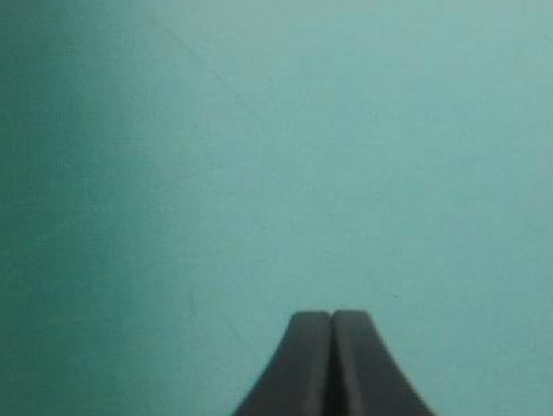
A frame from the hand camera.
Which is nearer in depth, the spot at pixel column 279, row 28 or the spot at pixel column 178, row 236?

spot at pixel column 178, row 236

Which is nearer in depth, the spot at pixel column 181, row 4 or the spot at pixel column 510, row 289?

spot at pixel column 510, row 289

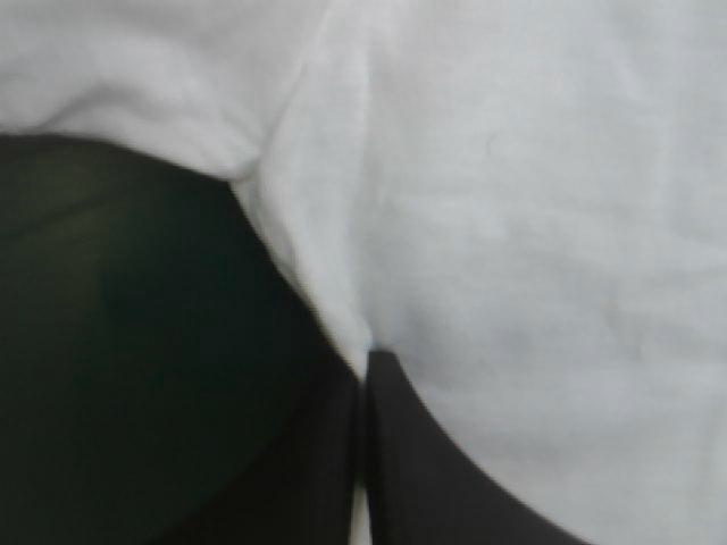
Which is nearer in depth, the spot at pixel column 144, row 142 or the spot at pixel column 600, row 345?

spot at pixel column 144, row 142

